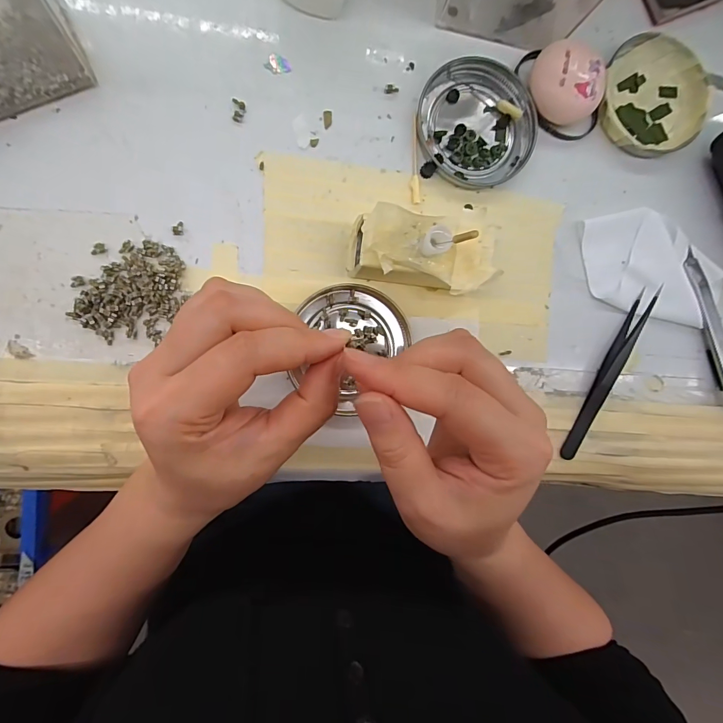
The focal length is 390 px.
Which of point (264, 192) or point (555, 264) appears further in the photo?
point (555, 264)

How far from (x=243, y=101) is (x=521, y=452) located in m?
0.249

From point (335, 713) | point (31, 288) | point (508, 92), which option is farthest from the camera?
point (508, 92)

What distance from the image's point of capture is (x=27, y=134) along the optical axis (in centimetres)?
21.8

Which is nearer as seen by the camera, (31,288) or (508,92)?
(31,288)

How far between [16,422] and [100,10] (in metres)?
0.241

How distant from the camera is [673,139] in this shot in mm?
293

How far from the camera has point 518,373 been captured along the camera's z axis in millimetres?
275

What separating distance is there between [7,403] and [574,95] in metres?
0.384

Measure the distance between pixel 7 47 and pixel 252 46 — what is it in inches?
5.20

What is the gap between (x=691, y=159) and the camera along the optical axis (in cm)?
30.2

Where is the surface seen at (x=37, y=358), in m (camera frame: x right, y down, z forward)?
(-0.188, -0.002, 0.218)

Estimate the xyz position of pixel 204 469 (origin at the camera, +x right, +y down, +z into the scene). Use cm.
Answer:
(-6.5, 4.4, 15.6)

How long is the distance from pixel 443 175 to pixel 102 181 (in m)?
0.210

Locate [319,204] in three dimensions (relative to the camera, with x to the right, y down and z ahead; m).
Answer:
(-0.027, -0.099, 0.249)

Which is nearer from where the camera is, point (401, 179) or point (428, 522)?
point (428, 522)

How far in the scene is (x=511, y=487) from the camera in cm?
15.8

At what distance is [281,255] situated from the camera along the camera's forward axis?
0.244 meters

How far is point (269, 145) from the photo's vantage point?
24.2 cm

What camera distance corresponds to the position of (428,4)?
262mm

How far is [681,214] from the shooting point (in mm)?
293

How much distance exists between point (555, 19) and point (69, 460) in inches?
16.49

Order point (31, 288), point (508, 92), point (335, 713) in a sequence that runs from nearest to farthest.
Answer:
point (335, 713) < point (31, 288) < point (508, 92)
